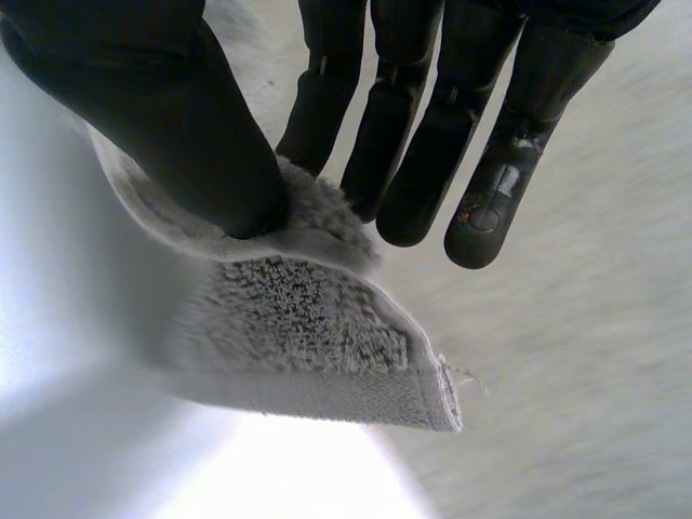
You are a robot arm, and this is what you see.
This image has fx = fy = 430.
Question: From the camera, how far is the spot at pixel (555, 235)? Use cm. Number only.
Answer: 51.8

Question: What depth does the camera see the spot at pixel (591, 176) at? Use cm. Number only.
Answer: 50.2

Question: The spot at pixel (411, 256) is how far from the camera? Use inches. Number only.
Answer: 22.5

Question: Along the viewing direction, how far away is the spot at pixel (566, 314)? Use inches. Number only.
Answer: 20.5

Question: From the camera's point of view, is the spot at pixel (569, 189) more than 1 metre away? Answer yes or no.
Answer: no

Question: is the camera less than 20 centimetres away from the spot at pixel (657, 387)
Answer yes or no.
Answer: no

